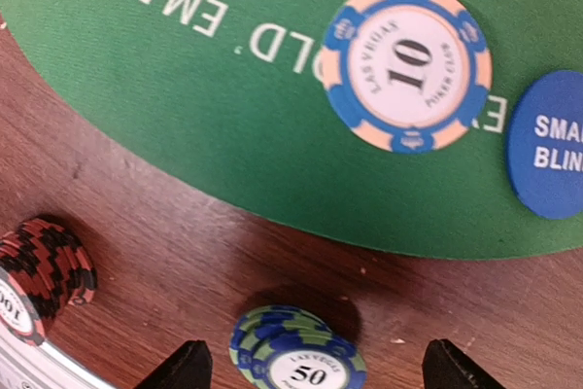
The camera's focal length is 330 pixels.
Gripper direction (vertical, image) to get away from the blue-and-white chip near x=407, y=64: down.
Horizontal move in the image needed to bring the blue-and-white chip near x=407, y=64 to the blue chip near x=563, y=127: right.
